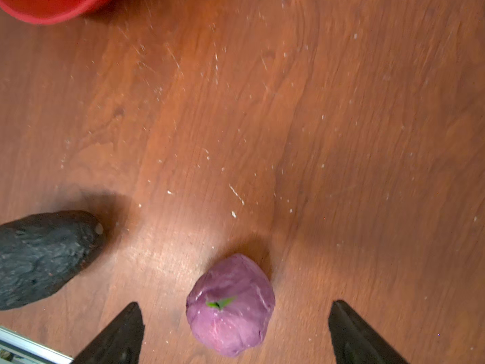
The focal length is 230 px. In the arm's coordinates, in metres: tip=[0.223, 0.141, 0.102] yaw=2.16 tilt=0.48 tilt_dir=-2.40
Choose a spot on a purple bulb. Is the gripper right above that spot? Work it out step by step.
Purple bulb: pixel (229, 305)
Spot straight below the gripper: (241, 263)
Gap right in the picture ≈ -0.006 m
Gap up in the picture ≈ -0.018 m
Picture right, in the arm's axes = (cos(yaw), sin(yaw)) = (cos(2.16), sin(2.16)) = (-0.556, 0.831)
Picture up, in the arm's axes = (-sin(yaw), cos(yaw)) = (-0.831, -0.556)
Move = gap right × picture right + gap up × picture up = -0.006 × (-0.556, 0.831) + (-0.018) × (-0.831, -0.556) = (0.018, 0.005) m
Target = tip + move = (0.223, 0.141) + (0.018, 0.005) = (0.241, 0.146) m
Distance to move = √(0.018² + 0.005²) = 0.019 m
Lined up (within 0.02 m)? 0.019 < 0.02, so yes
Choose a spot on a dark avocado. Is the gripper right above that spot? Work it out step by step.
Dark avocado: pixel (32, 259)
Spot straight below the gripper: (241, 263)
Gap right in the picture ≈ -0.137 m
Gap up in the picture ≈ 0.005 m
Picture right, in the arm's axes = (cos(yaw), sin(yaw)) = (cos(2.16), sin(2.16)) = (-0.556, 0.831)
Picture up, in the arm's axes = (-sin(yaw), cos(yaw)) = (-0.831, -0.556)
Move = gap right × picture right + gap up × picture up = -0.137 × (-0.556, 0.831) + 0.005 × (-0.831, -0.556) = (0.072, -0.117) m
Target = tip + move = (0.223, 0.141) + (0.072, -0.117) = (0.295, 0.024) m
Distance to move = √(0.072² + (-0.117)²) = 0.137 m
Lined up (within 0.02 m)? 0.137 ≥ 0.02, so no
